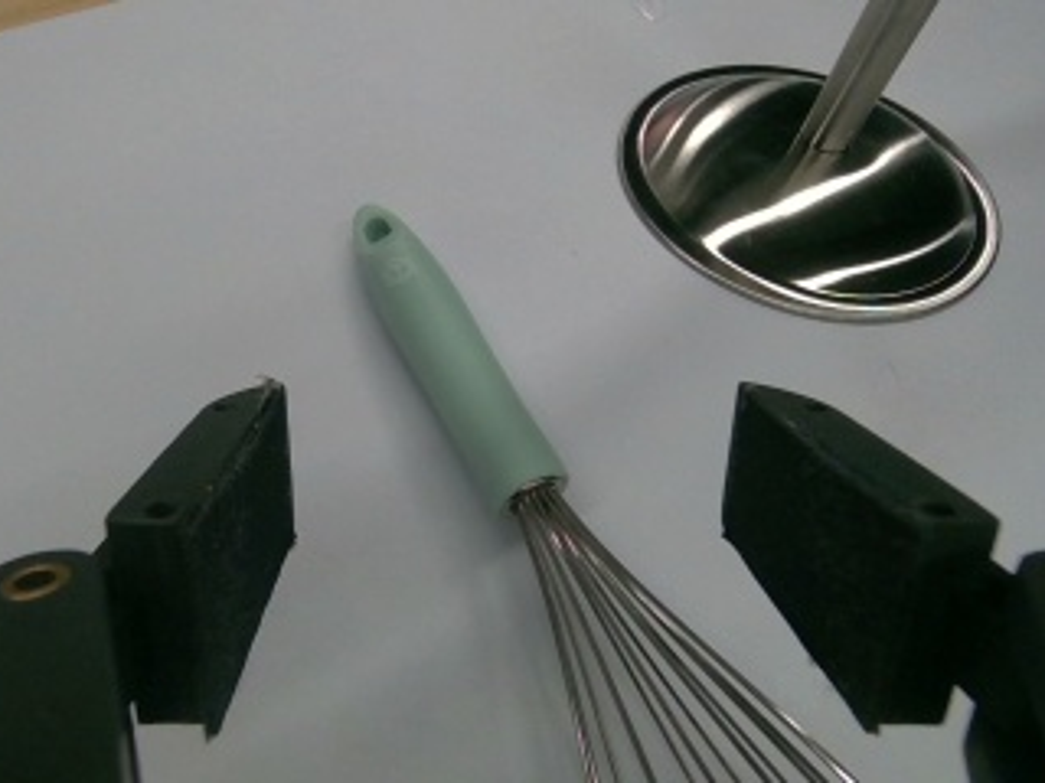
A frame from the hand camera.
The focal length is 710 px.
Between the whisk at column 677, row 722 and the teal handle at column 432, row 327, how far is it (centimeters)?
Between the teal handle at column 432, row 327 and the whisk at column 677, row 722, the distance is 12 centimeters.
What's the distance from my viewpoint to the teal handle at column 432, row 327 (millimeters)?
The z-distance from the camera to the teal handle at column 432, row 327 is 207 millimeters.
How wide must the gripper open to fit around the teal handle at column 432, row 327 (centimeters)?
Width-wise, the teal handle at column 432, row 327 comes in at 2 centimeters.
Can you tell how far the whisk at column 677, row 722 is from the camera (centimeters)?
Seen from the camera, the whisk at column 677, row 722 lies at a depth of 17 centimeters.
